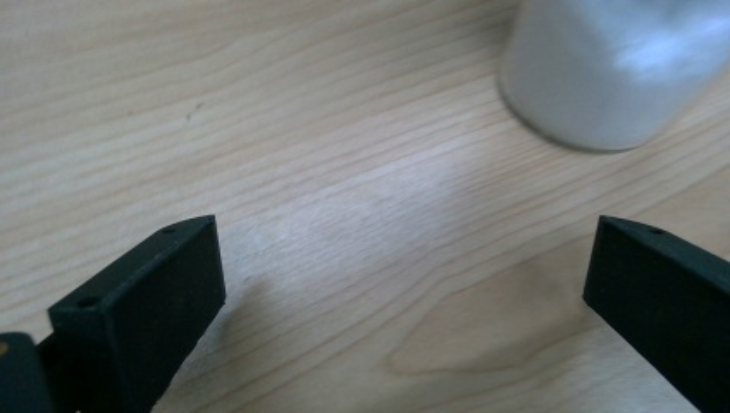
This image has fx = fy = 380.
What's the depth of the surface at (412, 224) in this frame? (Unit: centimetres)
10.2 cm
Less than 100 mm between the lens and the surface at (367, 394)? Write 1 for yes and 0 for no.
1
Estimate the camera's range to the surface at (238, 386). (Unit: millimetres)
84 mm
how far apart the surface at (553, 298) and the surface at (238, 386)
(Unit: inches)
3.1 in
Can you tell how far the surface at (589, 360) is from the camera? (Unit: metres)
0.088 m
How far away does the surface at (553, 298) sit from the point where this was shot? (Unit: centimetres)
9.4 cm
